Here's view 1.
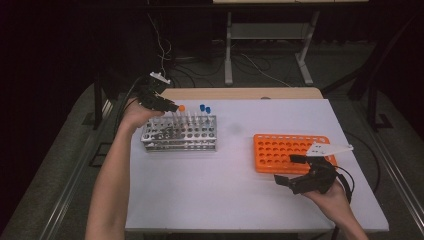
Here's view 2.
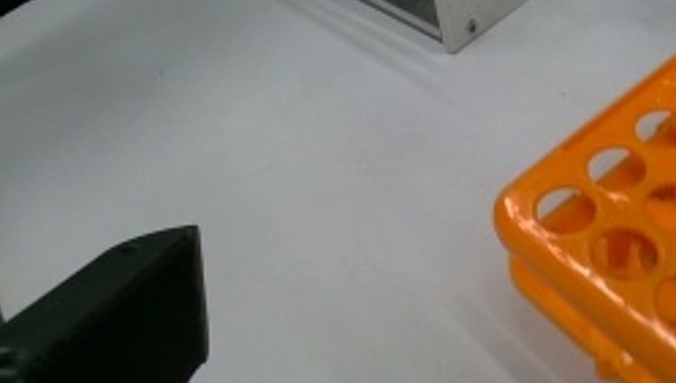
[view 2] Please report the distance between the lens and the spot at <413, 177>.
264 mm
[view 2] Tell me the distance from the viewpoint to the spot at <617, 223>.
160 mm
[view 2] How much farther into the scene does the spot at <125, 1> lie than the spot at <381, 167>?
196 mm
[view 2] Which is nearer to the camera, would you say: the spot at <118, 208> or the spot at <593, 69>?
the spot at <593, 69>
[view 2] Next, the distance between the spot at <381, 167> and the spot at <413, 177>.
19 mm
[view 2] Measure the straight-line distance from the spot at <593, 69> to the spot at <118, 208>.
246 mm
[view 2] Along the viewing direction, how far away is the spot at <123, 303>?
76 mm
